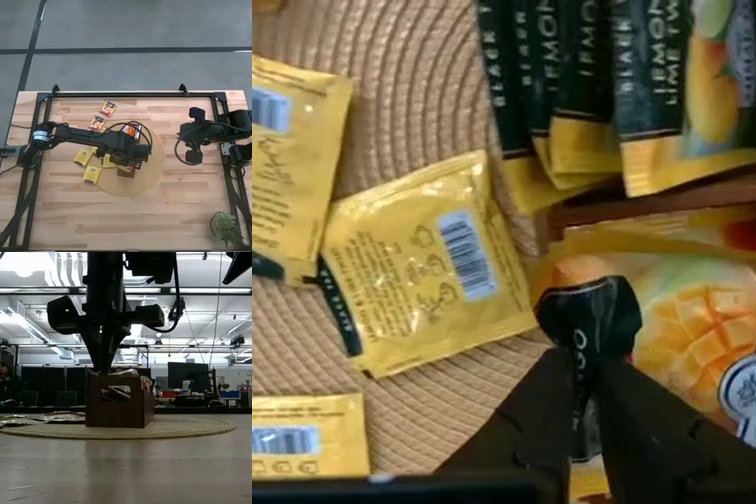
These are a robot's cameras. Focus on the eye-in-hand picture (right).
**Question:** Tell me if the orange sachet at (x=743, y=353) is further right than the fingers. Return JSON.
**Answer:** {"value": true}

